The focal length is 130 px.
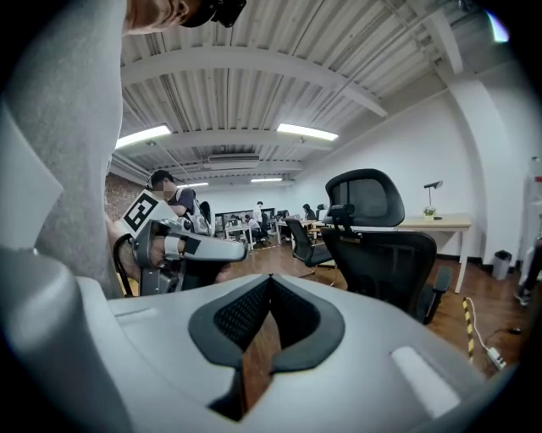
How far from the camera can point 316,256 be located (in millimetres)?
1468

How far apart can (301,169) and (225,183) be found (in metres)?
2.96

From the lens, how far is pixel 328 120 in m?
2.30

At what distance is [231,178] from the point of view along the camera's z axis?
4773mm

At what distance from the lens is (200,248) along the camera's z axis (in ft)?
0.47

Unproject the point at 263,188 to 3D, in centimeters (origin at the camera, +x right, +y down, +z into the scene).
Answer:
(-32.9, -101.9, 524.3)

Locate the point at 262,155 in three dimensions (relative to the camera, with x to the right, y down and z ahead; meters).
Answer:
(-0.275, -1.807, 3.813)

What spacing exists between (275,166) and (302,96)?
2.72m

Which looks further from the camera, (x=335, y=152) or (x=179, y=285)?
(x=335, y=152)

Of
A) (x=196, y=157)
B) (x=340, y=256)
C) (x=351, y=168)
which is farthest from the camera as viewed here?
(x=196, y=157)

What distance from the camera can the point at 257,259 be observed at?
3.02 m

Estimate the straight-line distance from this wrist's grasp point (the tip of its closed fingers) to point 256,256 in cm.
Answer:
334.5

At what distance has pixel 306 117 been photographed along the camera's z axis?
7.289 ft

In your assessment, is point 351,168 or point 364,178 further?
point 351,168

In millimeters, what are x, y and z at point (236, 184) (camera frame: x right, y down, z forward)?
(-1369, -1092, 4847)

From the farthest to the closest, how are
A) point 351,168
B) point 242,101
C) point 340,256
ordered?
1. point 351,168
2. point 242,101
3. point 340,256

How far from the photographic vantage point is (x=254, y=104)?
1780 mm

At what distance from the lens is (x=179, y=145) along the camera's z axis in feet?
6.91

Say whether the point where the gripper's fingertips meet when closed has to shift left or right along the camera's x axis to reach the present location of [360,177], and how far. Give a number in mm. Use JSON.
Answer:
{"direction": "right", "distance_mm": 281}

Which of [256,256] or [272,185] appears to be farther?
[272,185]

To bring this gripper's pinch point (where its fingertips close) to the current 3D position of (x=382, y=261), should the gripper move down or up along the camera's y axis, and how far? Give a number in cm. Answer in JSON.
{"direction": "down", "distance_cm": 12.2}

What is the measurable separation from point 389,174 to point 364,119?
1.28 meters

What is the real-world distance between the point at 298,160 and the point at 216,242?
4915 mm

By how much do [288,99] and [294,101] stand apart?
0.384ft

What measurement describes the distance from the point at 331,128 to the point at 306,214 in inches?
92.84

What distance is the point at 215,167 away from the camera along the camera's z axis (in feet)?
10.96

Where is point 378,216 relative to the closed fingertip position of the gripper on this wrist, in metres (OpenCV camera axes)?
(0.310, -0.043, 0.197)
